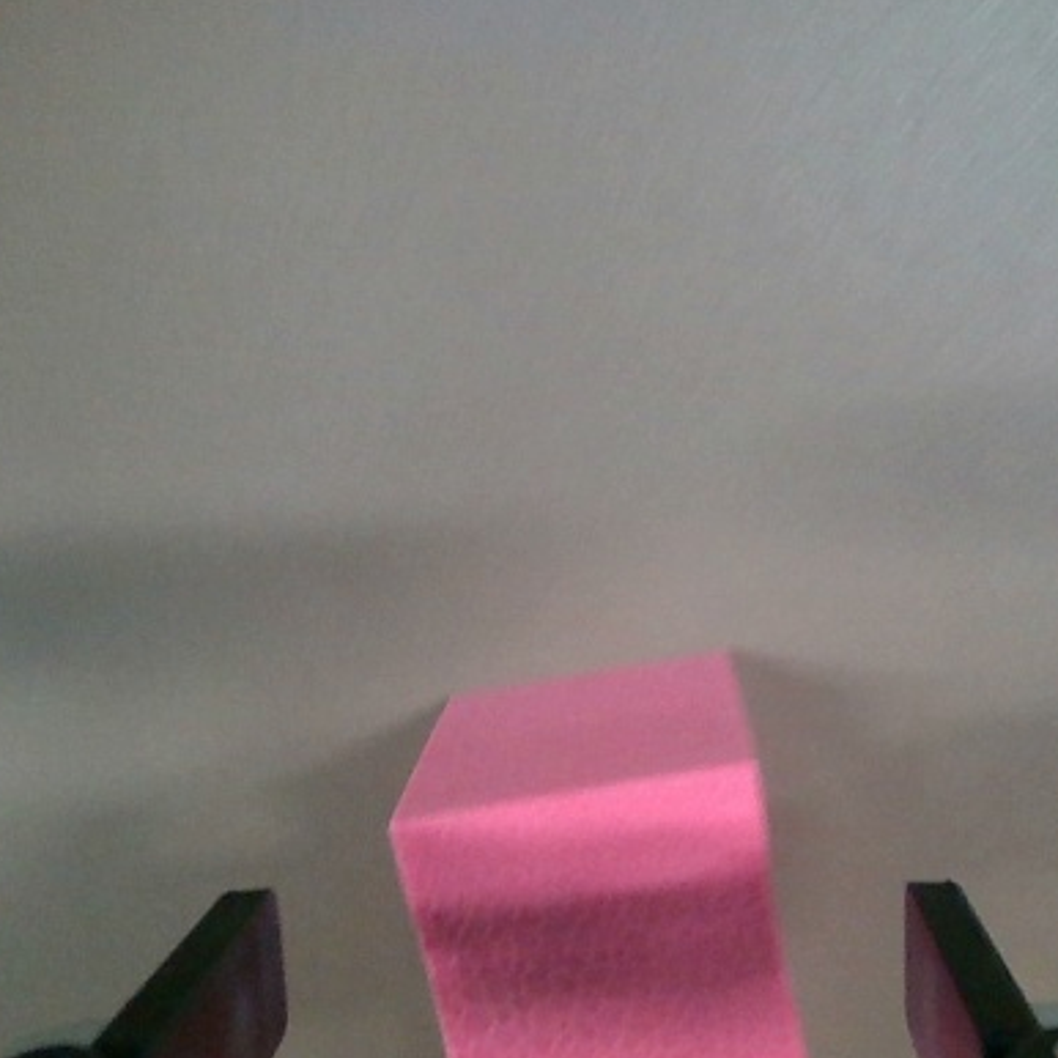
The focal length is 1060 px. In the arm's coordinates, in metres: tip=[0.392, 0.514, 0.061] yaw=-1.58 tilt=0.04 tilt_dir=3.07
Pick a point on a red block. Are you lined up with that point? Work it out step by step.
Red block: at (593, 933)
Spot straight below the gripper: (597, 900)
Error right in the picture: about -0.001 m
Error up in the picture: about -0.002 m
Picture right, in the arm's axes = (cos(yaw), sin(yaw)) = (cos(-1.58), sin(-1.58)) = (-0.009, -1.000)
Picture up, in the arm's axes = (-sin(yaw), cos(yaw)) = (1.000, -0.009)
Move = error right * picture right + error up * picture up = -0.001 * (-0.009, -1.000) + (-0.002) * (1.000, -0.009) = (-0.002, 0.001) m
Target = tip + move = (0.392, 0.514) + (-0.002, 0.001) = (0.390, 0.515) m
Length of the move = sqrt((-0.002)^2 + 0.001^2) = 0.002 m
Lined up (within 0.02 m)? 0.002 < 0.02, so yes
